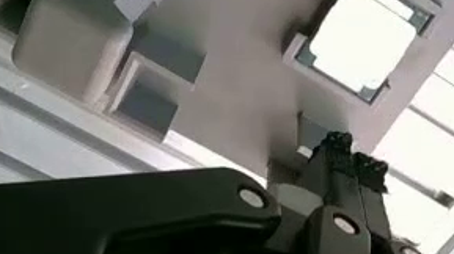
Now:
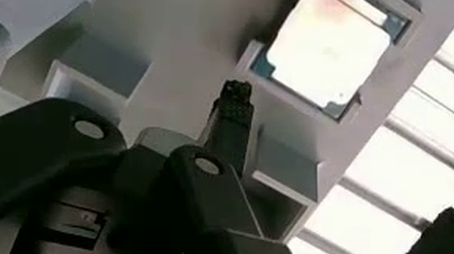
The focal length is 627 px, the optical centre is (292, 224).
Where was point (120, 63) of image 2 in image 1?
[182, 54]
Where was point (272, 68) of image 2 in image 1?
[314, 57]
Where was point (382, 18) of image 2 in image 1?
[409, 13]
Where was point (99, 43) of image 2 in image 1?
[163, 37]
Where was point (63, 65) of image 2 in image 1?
[140, 55]
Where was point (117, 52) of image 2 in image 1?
[178, 45]
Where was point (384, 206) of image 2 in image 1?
[407, 180]
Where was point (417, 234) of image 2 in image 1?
[436, 206]
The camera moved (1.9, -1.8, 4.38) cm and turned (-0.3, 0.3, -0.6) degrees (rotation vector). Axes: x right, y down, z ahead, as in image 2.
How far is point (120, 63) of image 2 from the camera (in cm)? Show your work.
In image 1: (182, 54)
Lens distortion: small
Without the rotation = (182, 54) rotated by (0.3, -0.3, 0.6) degrees = (180, 49)
Parallax in x = 180 - 120 = 60 px
Pixels from centre = 180 - 292 = -112 px
Depth = (focal length * move right - pixels from centre * move ahead) / parallax = (627 * 1.9 - (-112) * 4.38) / 60 = (1191.3 - (-490.56)) / 60 = 1681.86 / 60 = 28.0 cm
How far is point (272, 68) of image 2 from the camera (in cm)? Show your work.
In image 1: (314, 57)
Lens distortion: small
Without the rotation = (314, 57) rotated by (0.3, -0.3, 0.6) degrees = (313, 54)
Parallax in x = 313 - 272 = 41 px
Pixels from centre = 313 - 292 = 21 px
Depth = (focal length * move right - pixels from centre * move ahead) / parallax = (627 * 1.9 - 21 * 4.38) / 41 = (1191.3 - 91.98) / 41 = 1099.32 / 41 = 26.8 cm
